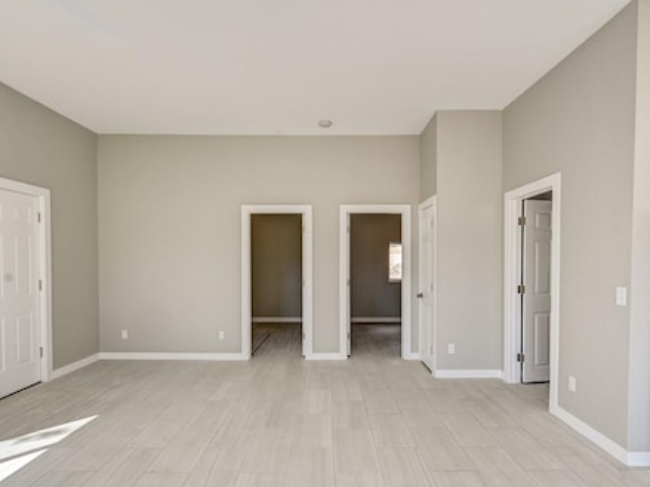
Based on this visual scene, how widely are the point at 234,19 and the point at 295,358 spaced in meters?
4.15

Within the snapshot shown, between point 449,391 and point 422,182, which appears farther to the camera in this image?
point 422,182

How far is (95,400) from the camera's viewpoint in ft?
12.7

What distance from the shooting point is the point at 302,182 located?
5608mm

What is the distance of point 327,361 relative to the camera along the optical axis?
538 centimetres

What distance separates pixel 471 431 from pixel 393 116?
11.5 feet

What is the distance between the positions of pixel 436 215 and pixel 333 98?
5.73 feet

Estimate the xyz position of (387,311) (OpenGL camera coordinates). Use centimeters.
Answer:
(149, -164, -947)

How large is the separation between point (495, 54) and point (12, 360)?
537 centimetres

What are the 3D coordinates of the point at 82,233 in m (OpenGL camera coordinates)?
(-3.13, 0.12, -5.24)

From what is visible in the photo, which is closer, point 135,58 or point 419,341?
point 135,58

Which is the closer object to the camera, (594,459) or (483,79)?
(594,459)

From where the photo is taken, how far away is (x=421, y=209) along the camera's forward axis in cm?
542

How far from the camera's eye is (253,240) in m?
9.79

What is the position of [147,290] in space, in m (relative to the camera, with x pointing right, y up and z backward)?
(-2.44, -0.67, -5.52)

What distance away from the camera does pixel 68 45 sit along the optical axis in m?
3.31

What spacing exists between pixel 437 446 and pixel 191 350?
3.72 meters

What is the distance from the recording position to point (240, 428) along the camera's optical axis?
3.19 meters

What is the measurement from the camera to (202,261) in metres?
5.55

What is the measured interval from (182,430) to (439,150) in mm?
3896

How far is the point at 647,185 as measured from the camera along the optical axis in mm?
2646

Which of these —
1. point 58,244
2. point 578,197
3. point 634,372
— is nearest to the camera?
point 634,372

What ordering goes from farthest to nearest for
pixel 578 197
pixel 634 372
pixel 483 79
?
pixel 483 79
pixel 578 197
pixel 634 372
